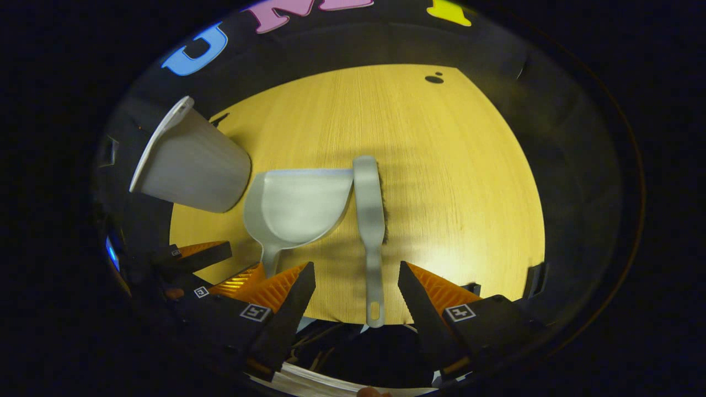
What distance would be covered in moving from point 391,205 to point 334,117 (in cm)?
24.4

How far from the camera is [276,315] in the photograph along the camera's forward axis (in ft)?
0.229

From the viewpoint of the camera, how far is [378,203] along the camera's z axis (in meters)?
0.231

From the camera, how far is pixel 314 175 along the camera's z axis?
292mm

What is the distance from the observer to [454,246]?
221 millimetres

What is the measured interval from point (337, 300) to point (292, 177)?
24.6 cm

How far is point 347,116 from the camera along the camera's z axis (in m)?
0.329

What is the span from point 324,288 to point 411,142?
315 mm

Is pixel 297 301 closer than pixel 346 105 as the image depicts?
Yes

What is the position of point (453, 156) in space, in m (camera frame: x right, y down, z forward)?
(0.171, -0.090, 0.261)

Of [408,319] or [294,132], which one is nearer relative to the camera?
[408,319]

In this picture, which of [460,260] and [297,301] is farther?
[460,260]

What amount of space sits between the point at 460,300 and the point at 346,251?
192 mm

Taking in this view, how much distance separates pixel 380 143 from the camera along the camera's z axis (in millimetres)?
298

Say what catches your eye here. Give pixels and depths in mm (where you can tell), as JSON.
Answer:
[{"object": "broom", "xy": [369, 204]}, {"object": "dustpan", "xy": [295, 207], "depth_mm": 288}, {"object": "white garbage bin", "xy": [190, 165]}]

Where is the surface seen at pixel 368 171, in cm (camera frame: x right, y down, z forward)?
(2.0, -5.0, 24.5)

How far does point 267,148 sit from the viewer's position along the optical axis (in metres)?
0.350

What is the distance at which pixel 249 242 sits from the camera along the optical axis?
293 millimetres
